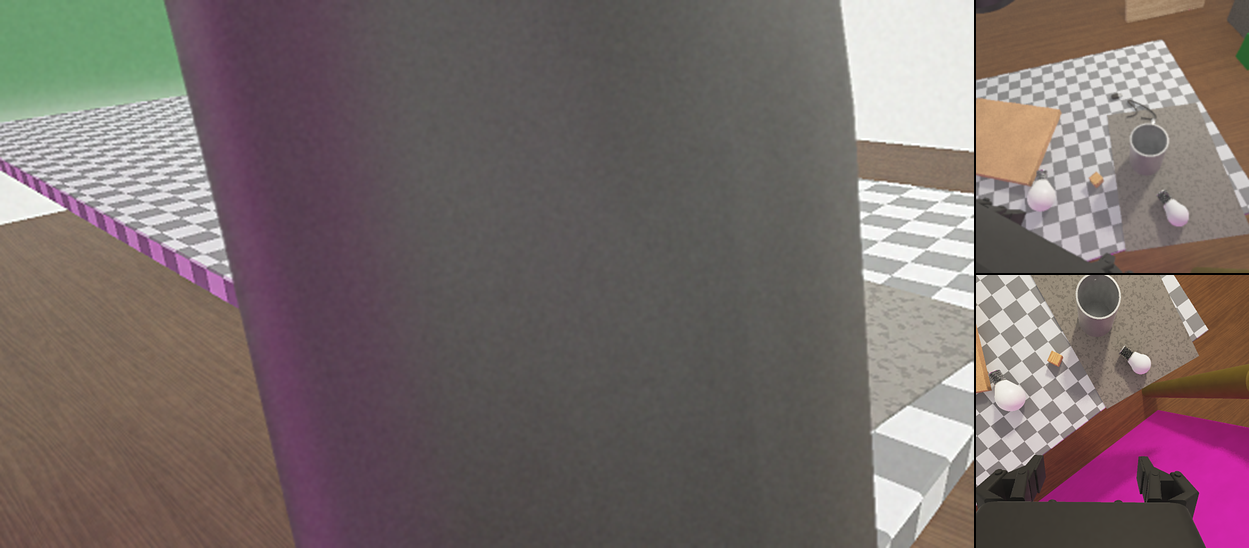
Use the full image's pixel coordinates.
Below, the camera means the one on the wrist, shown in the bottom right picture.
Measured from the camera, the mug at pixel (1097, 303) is 42.6 cm away.
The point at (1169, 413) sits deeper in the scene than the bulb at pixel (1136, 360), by 74.9 cm.
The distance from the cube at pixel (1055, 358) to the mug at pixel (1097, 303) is 15.4 cm.
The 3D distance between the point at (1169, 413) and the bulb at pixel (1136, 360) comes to 81.0 cm.
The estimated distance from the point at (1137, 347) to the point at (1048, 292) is 22.6 cm.
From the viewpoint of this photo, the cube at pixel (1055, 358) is 40.7 cm away.
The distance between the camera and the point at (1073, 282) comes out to 42.0 cm.
